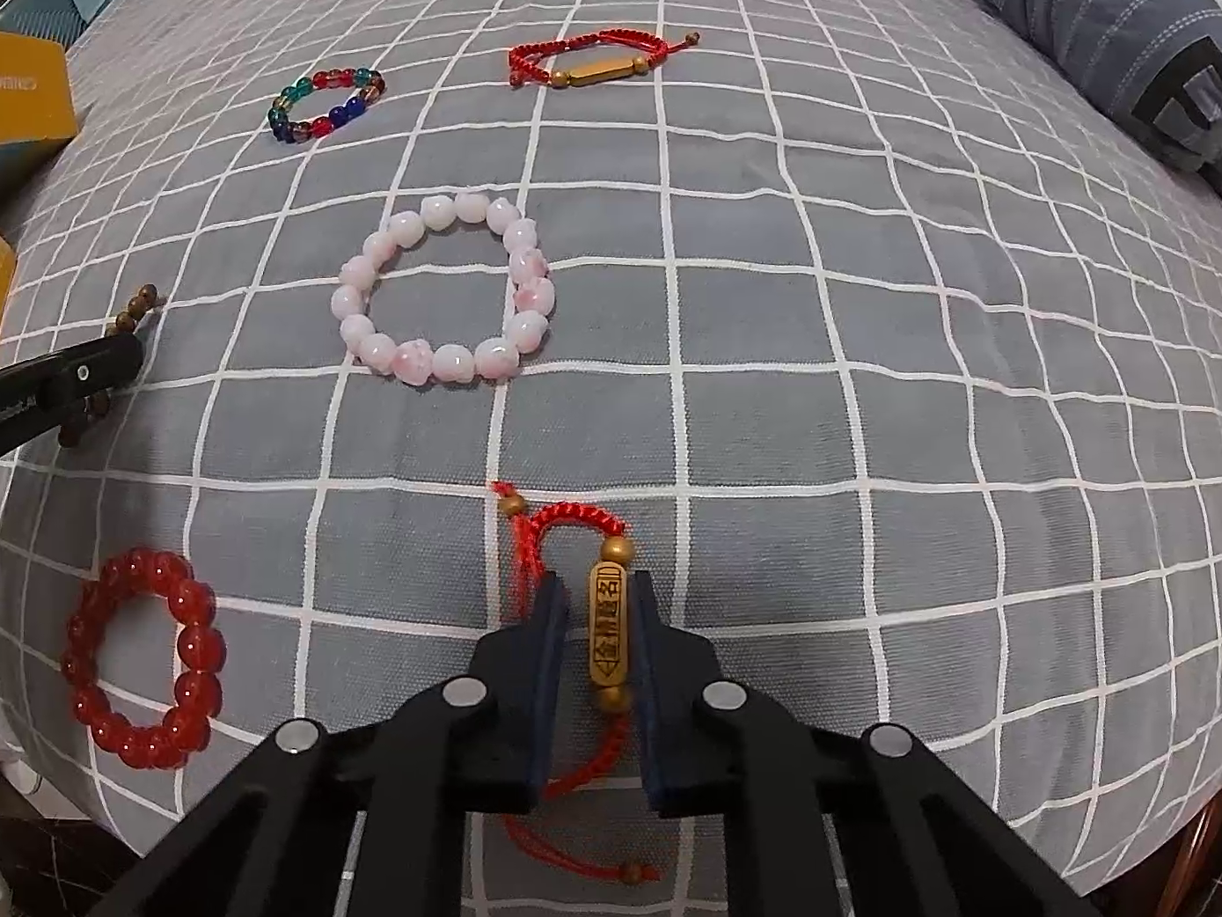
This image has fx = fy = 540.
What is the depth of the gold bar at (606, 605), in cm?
12.1
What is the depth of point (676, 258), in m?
0.160
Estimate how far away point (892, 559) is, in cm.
12.5
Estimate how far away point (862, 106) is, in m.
0.193
